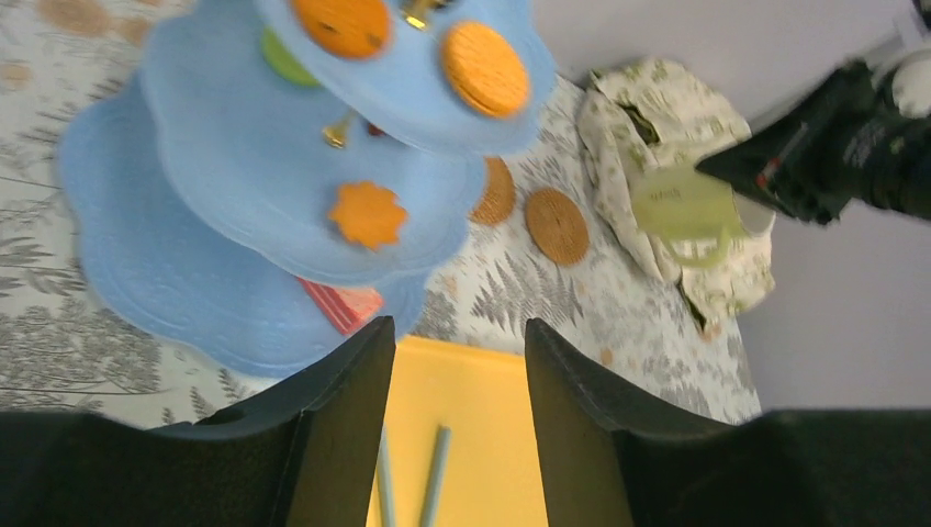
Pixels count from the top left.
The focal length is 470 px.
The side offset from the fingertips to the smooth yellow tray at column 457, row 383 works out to 0.7cm left.
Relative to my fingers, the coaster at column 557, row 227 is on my right.
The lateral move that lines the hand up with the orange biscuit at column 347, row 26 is 4.5cm left.
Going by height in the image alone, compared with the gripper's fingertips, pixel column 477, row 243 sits higher.
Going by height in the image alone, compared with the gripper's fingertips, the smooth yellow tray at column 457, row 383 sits lower.
